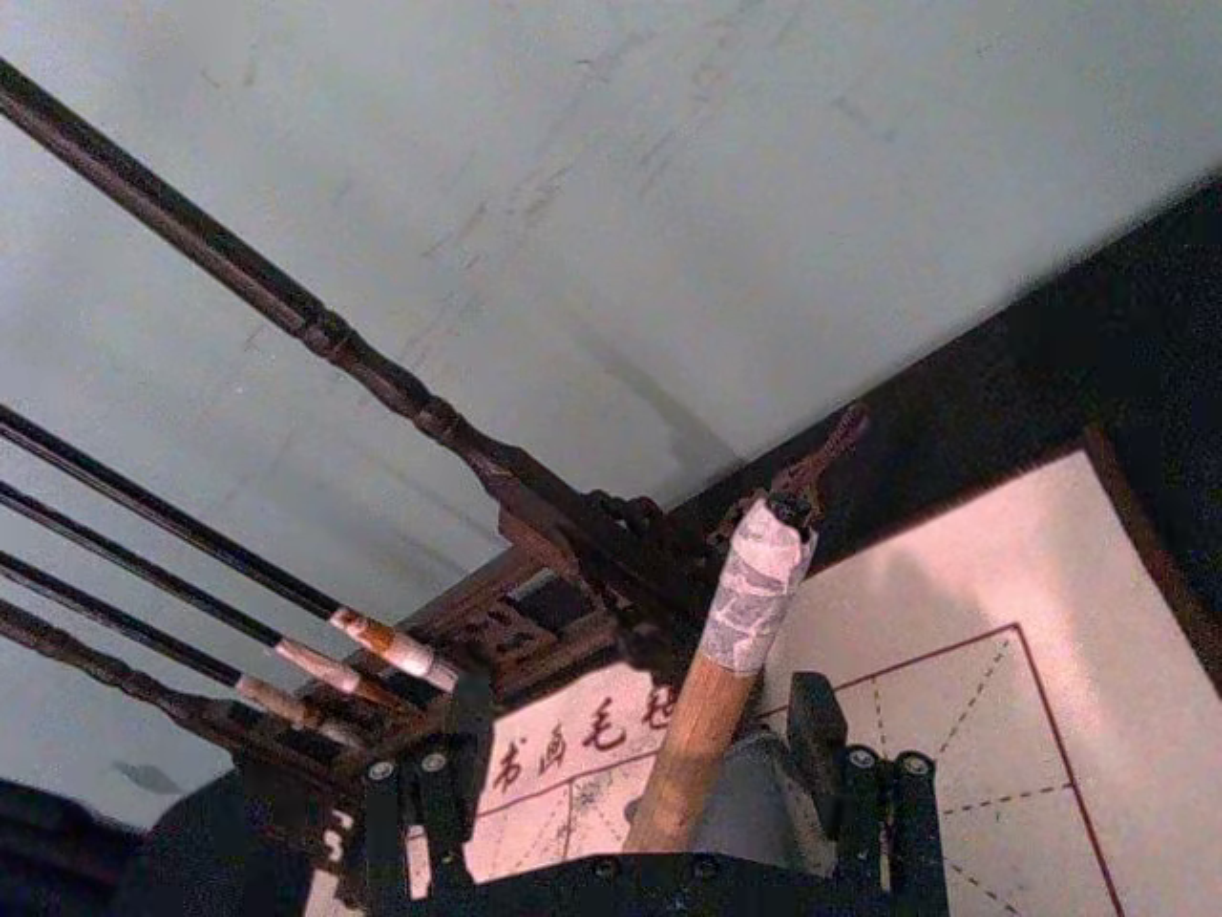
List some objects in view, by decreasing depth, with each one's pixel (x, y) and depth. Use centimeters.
1. hanging calligraphy brush: [407, 654]; 30.0 cm
2. white calligraphy felt mat: [1016, 639]; 22.8 cm
3. hanging calligraphy brush: [772, 545]; 13.4 cm

